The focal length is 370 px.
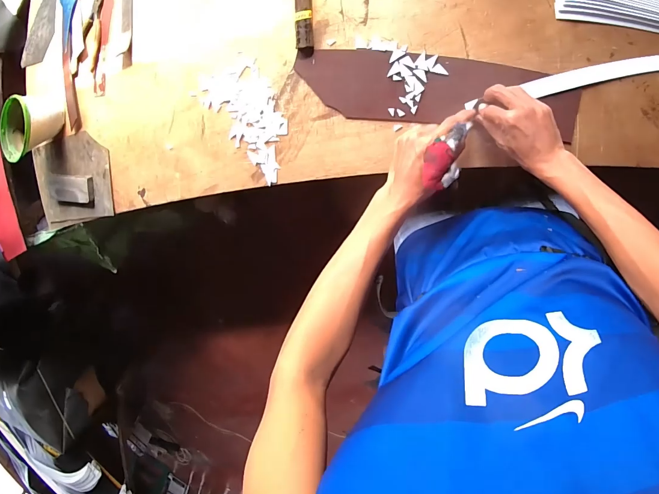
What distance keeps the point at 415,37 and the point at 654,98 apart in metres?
0.384

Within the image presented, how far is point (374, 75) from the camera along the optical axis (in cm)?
46.7

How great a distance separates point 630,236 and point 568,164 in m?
0.120

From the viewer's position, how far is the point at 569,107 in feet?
1.372

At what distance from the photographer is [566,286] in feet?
0.902

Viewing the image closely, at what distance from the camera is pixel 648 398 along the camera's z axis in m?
0.150

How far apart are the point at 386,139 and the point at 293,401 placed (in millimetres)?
362

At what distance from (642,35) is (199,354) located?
2156 millimetres

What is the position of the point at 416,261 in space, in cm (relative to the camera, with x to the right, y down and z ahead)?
(11.7, 1.9, 48.8)

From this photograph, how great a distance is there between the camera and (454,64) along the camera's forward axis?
1.442ft

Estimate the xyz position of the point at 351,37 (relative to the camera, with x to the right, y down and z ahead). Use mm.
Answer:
(11, -287, 454)

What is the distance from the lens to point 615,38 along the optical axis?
0.353m

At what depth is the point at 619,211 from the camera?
0.954 feet

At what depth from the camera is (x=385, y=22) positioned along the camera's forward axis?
0.438 meters

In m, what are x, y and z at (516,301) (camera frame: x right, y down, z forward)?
(0.155, 0.046, 0.279)

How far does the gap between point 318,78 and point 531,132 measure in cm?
29.8

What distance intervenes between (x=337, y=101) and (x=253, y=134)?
136mm

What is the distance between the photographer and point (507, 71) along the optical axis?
42.9 centimetres
